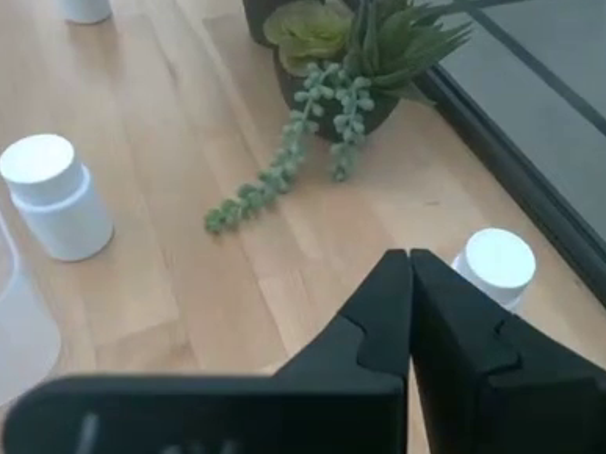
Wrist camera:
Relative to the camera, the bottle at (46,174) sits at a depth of 10.2 inches.
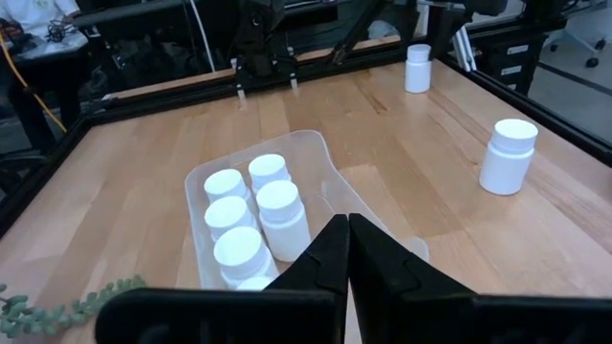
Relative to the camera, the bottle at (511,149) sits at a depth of 11.4 inches.
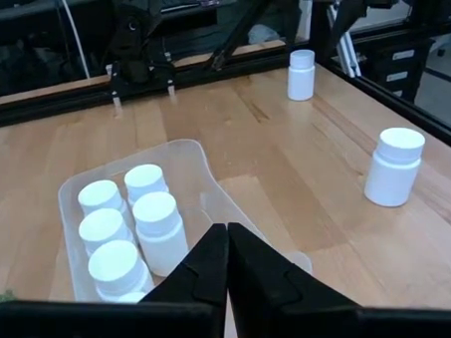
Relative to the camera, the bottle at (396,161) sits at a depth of 11.5 inches.
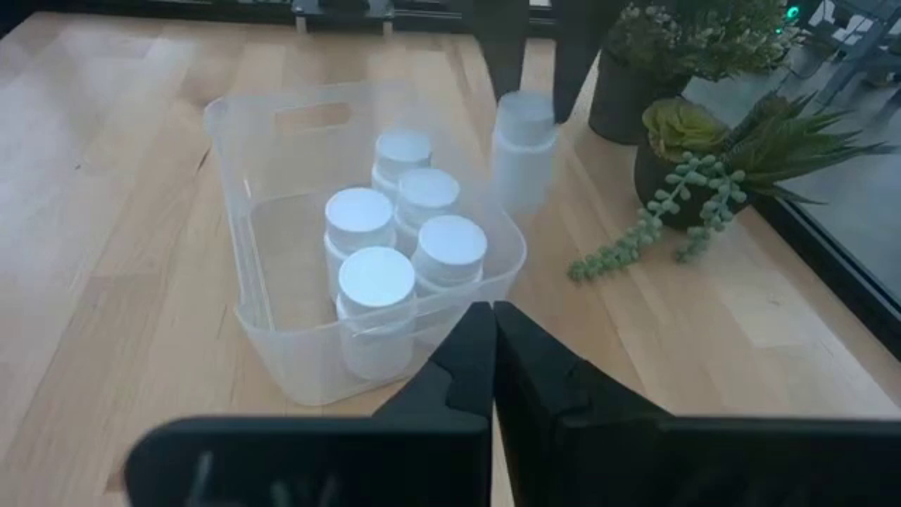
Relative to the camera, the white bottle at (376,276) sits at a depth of 8.4 inches.
